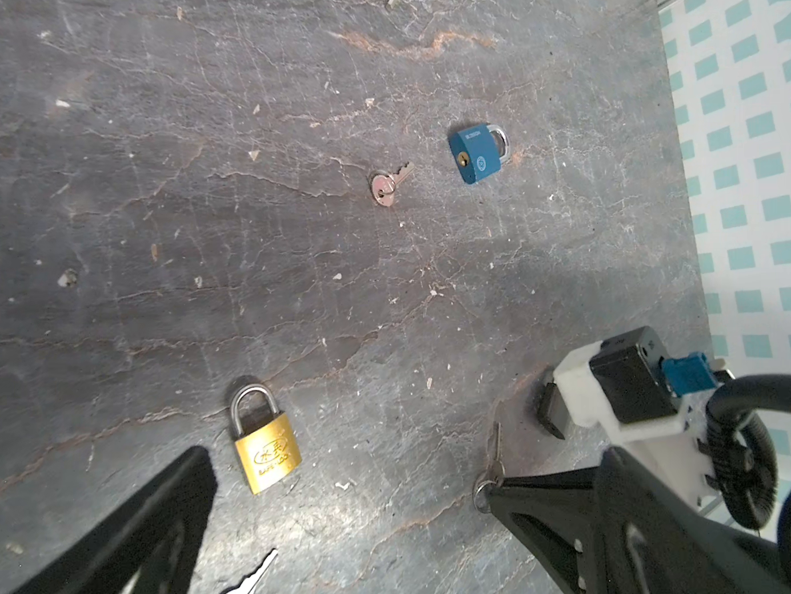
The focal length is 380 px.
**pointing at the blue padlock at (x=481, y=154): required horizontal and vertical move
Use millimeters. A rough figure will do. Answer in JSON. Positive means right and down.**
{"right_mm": 64, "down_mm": -19}

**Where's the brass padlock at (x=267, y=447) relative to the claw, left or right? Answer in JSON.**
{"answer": "left"}

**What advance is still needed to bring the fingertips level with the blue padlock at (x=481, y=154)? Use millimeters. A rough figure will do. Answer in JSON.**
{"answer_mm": 229}

